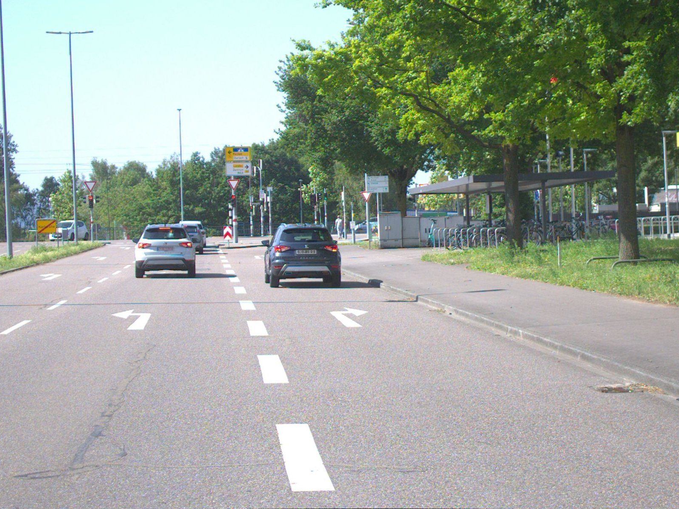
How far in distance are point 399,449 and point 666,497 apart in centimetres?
234

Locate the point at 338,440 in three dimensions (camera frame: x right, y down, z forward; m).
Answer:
(-0.01, 1.32, 10.34)

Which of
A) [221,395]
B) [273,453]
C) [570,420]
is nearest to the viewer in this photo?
[273,453]

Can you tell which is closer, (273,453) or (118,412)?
(273,453)

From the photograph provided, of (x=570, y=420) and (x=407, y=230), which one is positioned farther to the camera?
(x=407, y=230)

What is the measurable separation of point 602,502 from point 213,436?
348cm

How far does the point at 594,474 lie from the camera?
8.93m

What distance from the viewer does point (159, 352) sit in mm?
17556

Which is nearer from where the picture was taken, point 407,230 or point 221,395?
point 221,395

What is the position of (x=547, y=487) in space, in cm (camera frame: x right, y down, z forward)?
(122, 135, 851)

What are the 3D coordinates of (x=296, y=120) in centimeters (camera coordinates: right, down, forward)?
(-207, -648, 7061)

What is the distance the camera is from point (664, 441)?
1024 cm

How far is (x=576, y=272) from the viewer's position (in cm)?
3080

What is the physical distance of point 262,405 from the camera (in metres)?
12.4

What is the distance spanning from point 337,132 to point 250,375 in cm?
5337

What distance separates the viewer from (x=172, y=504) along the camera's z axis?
7982 mm

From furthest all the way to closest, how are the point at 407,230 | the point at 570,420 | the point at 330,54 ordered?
the point at 407,230, the point at 330,54, the point at 570,420

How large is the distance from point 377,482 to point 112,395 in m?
5.16

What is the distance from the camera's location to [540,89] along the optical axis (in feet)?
111

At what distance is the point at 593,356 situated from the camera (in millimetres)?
15967

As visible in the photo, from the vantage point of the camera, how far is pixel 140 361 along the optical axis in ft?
53.5

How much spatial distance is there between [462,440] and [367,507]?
8.04ft

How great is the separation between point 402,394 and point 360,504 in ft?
16.5
